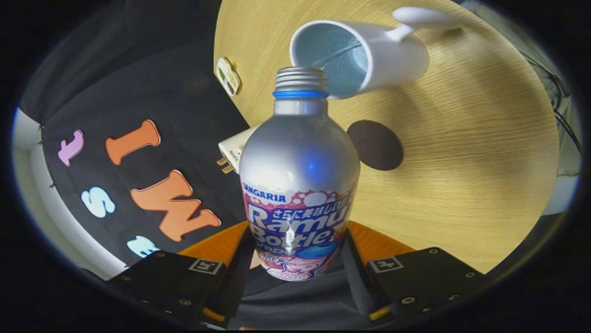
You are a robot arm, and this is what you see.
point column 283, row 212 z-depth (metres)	0.090
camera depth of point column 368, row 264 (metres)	0.077
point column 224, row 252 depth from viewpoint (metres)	0.094
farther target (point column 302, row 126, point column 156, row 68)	point column 156, row 68
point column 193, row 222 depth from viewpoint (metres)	0.609
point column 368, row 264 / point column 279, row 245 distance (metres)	0.052
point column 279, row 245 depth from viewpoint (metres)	0.105
